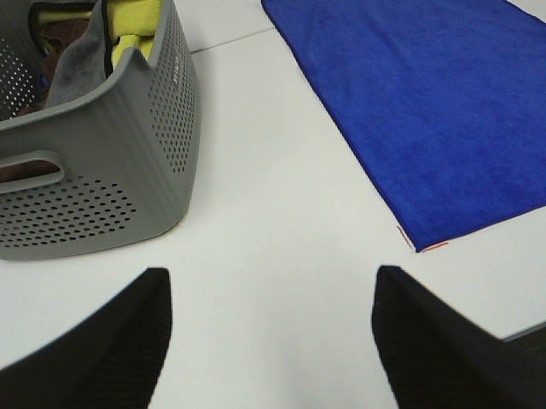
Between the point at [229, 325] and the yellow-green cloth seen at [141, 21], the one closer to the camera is the point at [229, 325].
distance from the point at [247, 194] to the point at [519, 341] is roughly 29.0 cm
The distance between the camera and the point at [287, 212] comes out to 45.3 cm.
